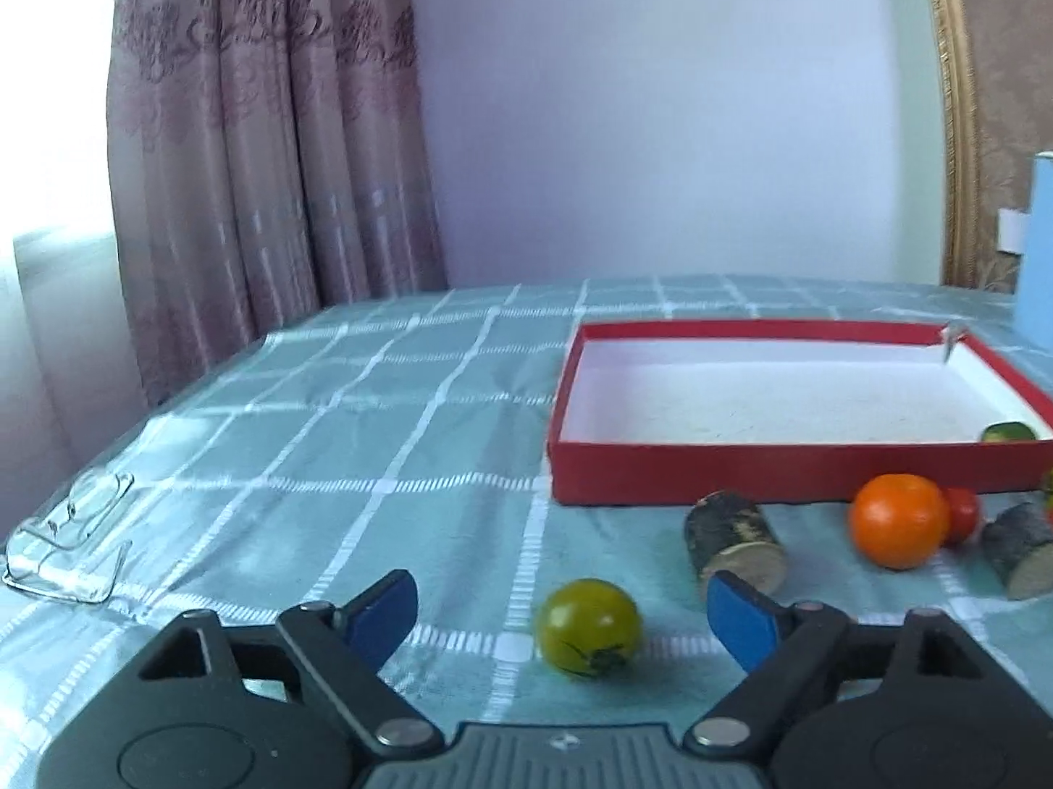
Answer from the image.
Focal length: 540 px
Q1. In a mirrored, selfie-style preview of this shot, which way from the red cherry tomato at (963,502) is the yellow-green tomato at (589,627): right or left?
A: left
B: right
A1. B

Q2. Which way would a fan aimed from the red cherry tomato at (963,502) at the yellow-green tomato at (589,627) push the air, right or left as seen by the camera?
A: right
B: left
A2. B

